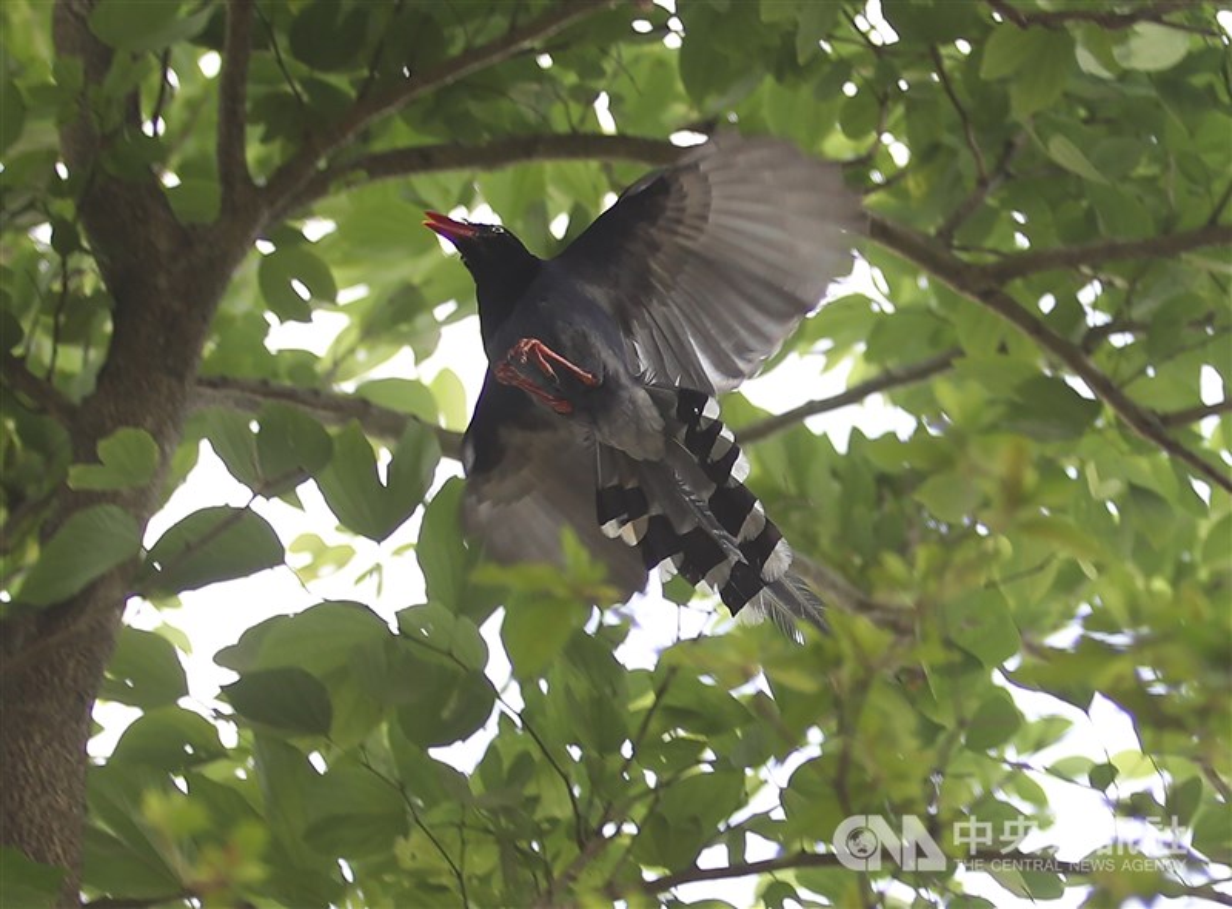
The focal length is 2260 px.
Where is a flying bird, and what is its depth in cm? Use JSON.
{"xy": [650, 368], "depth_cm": 158.5}
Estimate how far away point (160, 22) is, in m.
1.534
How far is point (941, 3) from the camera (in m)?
1.626
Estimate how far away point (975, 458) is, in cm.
104.7
